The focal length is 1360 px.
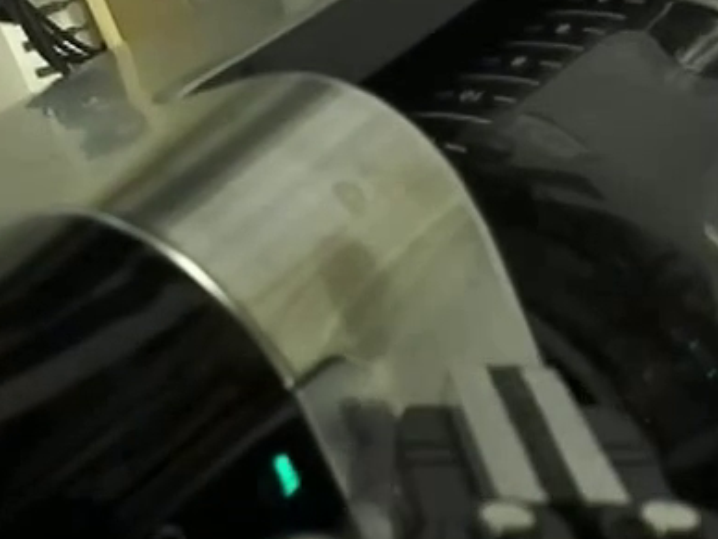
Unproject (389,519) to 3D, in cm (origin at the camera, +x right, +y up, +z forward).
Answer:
(0.4, -3.1, 16.6)

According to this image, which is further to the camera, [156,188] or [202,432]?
[156,188]

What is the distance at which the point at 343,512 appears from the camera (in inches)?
6.39

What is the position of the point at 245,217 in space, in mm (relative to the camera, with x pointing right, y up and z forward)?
(-15, 7, 175)

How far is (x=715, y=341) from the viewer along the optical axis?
0.951 ft

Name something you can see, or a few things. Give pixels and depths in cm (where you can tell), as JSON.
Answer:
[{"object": "silver band", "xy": [332, 197]}, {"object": "small green light", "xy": [287, 473], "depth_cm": 15.9}]

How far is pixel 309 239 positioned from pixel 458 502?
0.04m

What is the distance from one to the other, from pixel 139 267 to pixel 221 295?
0.01 meters

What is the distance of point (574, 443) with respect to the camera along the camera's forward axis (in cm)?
15.3

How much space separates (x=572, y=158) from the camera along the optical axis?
29.2 centimetres

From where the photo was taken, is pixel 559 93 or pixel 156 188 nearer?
pixel 156 188

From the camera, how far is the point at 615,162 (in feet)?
0.97

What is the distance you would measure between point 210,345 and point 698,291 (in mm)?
160

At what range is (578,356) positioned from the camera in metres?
0.26

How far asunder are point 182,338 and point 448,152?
0.13 m

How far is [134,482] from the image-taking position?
0.496ft

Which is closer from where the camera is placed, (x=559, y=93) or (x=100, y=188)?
(x=100, y=188)

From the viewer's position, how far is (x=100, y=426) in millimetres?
152
